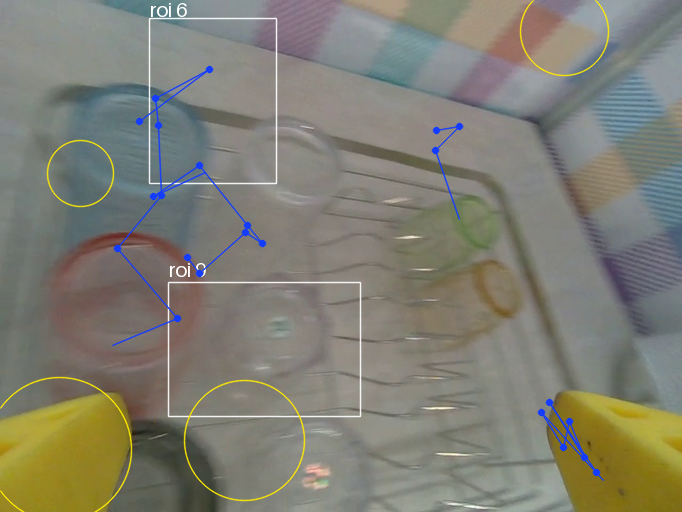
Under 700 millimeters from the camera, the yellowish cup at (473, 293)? Yes.
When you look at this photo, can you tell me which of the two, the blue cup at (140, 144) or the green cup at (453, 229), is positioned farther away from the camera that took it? The green cup.
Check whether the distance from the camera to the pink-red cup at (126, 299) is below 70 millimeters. No.
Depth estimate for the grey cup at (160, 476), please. 283 millimeters.
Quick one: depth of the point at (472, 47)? 634 millimeters.
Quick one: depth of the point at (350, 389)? 379 millimeters.
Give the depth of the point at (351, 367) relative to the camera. 389 millimeters.
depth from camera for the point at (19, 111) 351 millimeters.
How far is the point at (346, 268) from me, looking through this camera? 438 millimeters.
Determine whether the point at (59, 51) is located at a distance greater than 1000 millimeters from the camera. No.
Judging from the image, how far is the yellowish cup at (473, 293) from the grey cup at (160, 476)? 283 millimeters.
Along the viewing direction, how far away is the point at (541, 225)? 655 millimeters.
